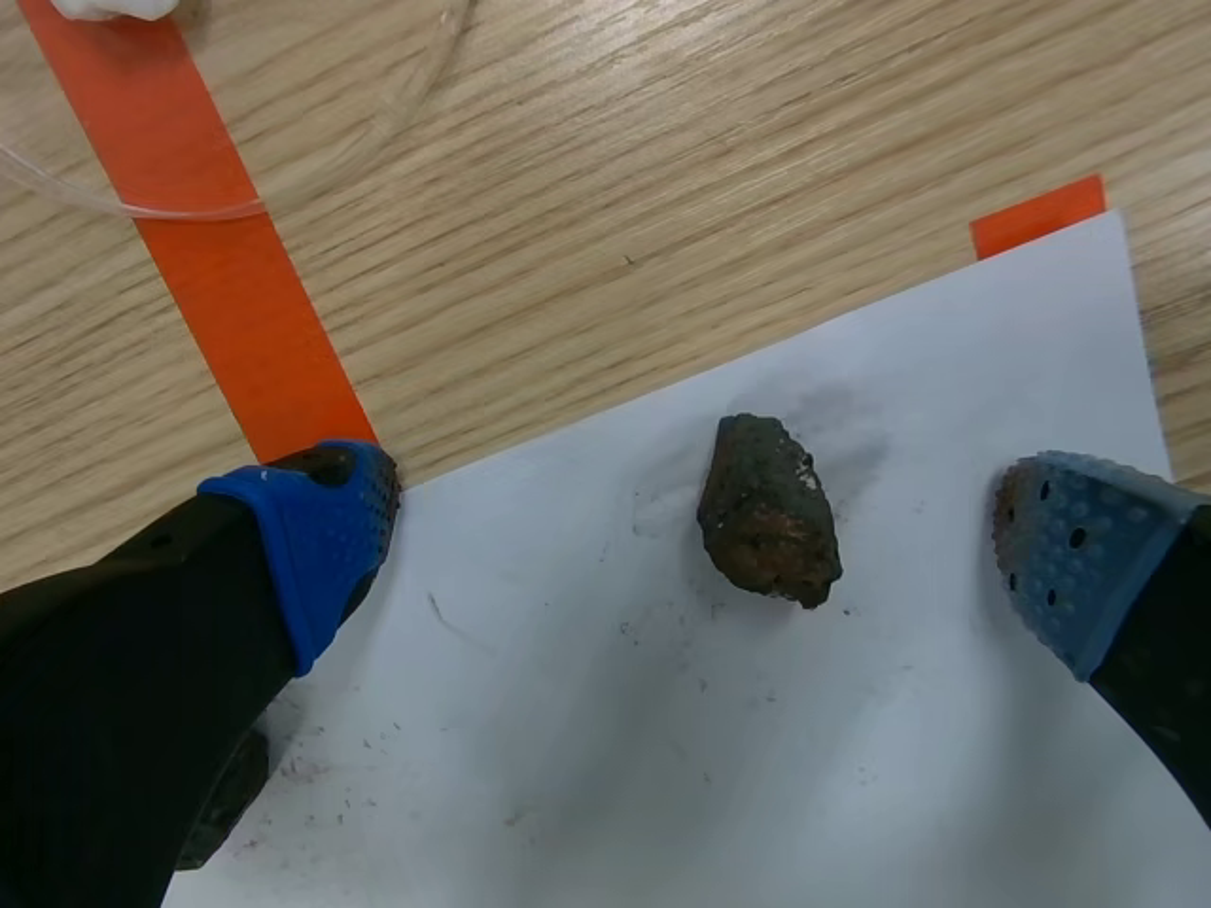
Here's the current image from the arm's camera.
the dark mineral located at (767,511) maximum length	2.8 centimeters
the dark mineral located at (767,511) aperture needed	1.8 centimeters
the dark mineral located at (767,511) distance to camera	10.4 centimeters
